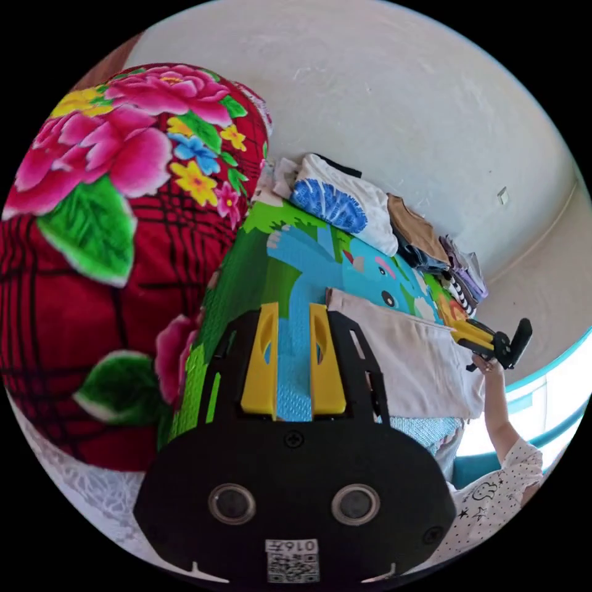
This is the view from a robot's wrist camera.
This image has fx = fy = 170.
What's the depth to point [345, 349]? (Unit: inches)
3.3 in
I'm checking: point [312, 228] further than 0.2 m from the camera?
Yes
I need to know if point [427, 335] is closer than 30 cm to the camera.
No
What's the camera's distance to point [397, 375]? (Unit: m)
0.296 m
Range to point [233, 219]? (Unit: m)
0.241 m
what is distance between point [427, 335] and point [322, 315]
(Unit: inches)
18.9 in
